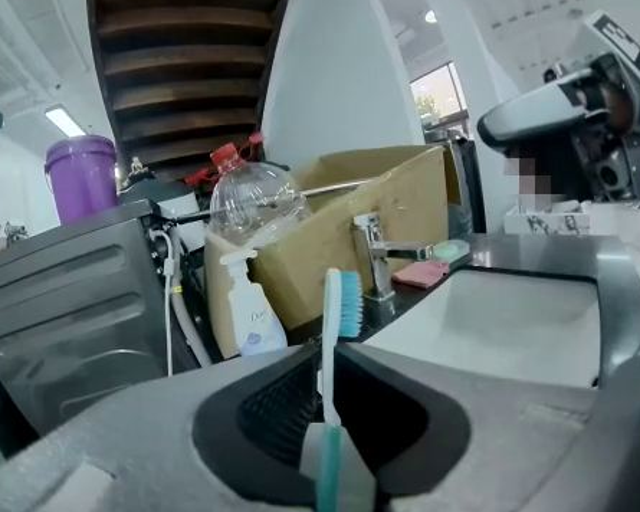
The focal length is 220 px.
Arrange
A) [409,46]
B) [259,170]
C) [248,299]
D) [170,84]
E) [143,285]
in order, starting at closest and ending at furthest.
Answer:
[248,299], [143,285], [259,170], [170,84], [409,46]

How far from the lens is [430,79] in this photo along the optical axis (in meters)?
4.896

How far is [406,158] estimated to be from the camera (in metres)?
0.616

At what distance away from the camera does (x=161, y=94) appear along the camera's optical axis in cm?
113.9

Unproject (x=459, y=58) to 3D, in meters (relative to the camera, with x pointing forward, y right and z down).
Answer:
(1.022, 1.002, -1.417)

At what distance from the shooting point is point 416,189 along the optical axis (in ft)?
1.592

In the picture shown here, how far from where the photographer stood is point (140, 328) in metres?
0.354

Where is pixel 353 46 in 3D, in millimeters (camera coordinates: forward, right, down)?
(858, 166, -1121)

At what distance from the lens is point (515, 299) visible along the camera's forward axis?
322 mm

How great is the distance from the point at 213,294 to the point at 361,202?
413 mm

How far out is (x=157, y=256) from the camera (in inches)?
15.27

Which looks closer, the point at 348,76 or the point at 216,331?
the point at 216,331

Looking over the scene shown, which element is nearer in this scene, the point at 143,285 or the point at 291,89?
the point at 143,285

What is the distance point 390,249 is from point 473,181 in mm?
1612

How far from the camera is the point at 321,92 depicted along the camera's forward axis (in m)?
1.199

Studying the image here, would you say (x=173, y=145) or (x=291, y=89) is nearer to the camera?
(x=291, y=89)

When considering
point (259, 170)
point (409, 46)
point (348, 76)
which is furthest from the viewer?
point (409, 46)

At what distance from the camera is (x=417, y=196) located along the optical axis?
496 millimetres

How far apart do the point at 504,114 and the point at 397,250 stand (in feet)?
0.847

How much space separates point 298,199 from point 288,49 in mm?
1712

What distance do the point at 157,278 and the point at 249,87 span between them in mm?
1822

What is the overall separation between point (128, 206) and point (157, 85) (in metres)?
1.606

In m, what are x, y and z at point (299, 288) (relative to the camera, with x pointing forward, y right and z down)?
(0.409, -0.038, 0.061)
